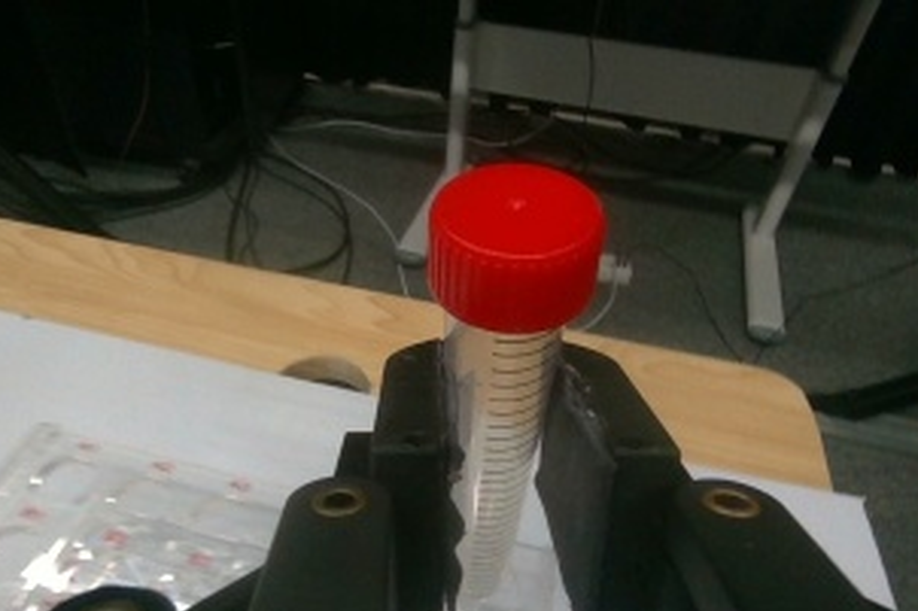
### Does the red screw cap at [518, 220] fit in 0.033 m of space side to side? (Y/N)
Y

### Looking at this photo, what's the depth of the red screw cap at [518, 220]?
0.068 m

